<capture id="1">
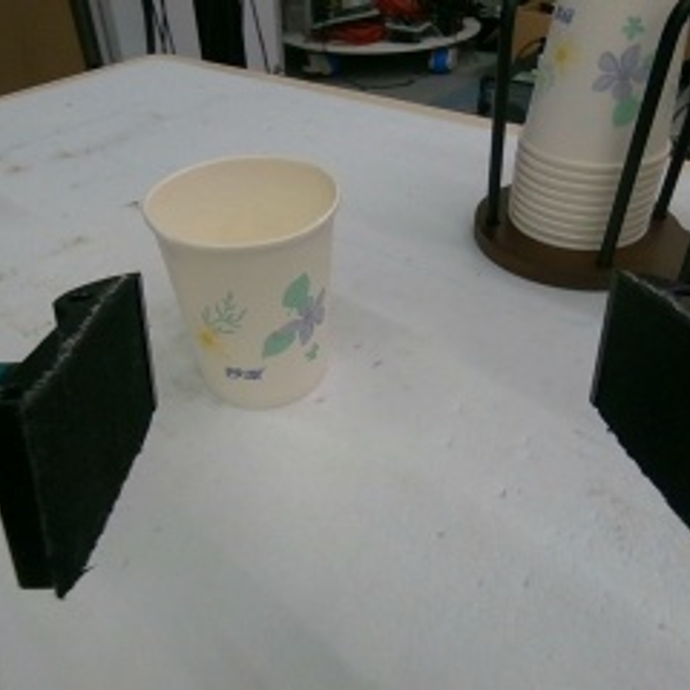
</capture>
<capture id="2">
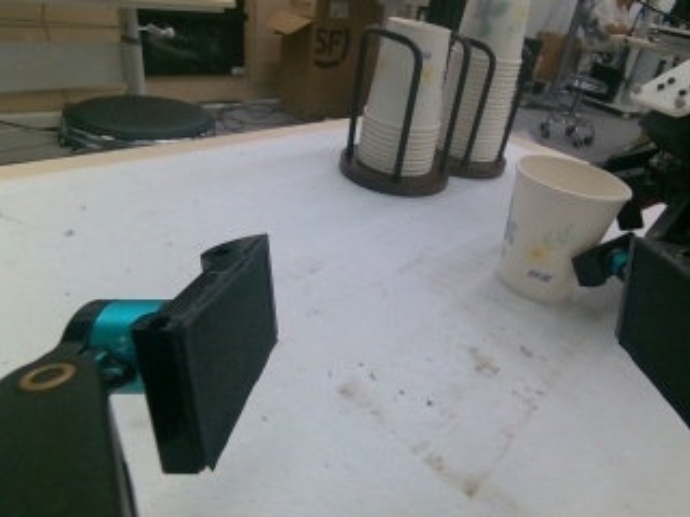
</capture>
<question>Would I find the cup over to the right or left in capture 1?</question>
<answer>left</answer>
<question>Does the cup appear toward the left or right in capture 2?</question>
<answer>right</answer>
